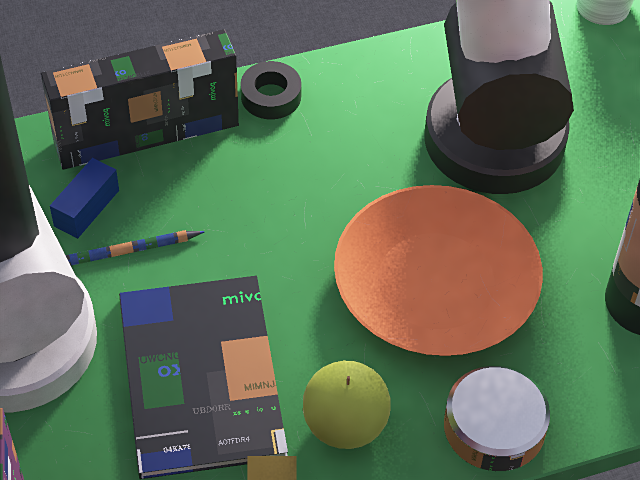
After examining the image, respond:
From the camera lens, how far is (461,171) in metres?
1.393

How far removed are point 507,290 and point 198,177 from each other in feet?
1.014

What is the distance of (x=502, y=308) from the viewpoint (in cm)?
131.9

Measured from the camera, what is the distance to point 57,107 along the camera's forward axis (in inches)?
52.94

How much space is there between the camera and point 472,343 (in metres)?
1.286

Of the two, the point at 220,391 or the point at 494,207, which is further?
the point at 494,207

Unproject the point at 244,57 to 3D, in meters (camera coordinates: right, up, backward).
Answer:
(-0.138, 0.334, -2.755)

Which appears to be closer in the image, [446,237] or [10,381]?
[10,381]

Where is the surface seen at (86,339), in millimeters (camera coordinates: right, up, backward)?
(-196, -84, -1265)

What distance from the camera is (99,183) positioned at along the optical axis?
1366 mm

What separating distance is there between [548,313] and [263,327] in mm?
253

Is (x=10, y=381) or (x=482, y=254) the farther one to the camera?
(x=482, y=254)

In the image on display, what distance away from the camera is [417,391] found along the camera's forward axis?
4.196 ft

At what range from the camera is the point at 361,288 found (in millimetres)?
1326

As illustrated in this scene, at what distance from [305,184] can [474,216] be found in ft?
0.531

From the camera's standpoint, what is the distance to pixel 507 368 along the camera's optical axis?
49.38 inches

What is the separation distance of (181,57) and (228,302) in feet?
0.759
